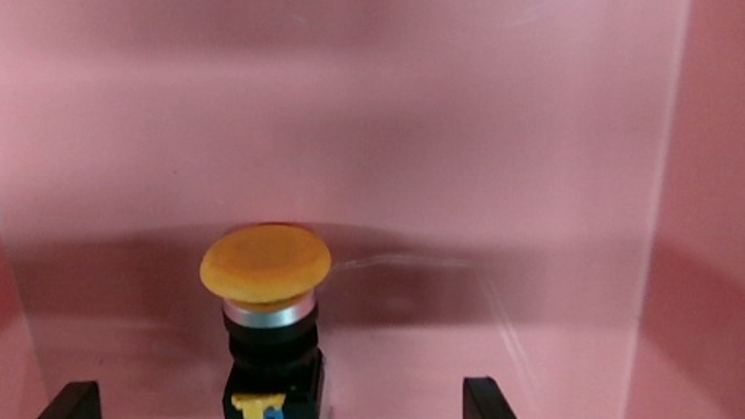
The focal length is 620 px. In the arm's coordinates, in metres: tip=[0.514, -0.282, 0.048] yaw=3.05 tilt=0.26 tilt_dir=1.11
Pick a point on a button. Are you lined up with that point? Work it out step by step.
Button: at (270, 343)
Where the gripper would land: (293, 345)
Error right in the image ≈ -0.006 m
Error up in the image ≈ 0.002 m
Image right, in the arm's axes = (cos(yaw), sin(yaw)) = (cos(3.05), sin(3.05)) = (-0.996, 0.091)
Image up, in the arm's axes = (-sin(yaw), cos(yaw)) = (-0.091, -0.996)
Move = error right · image right + error up · image up = -0.006 · (-0.996, 0.091) + 0.002 · (-0.091, -0.996) = (0.006, -0.003) m
Goal = tip + move = (0.514, -0.282) + (0.006, -0.003) = (0.520, -0.285) m
Distance to move = √(0.006² + (-0.003)²) = 0.007 m
Lined up (within 0.02 m)? 0.007 < 0.02, so yes
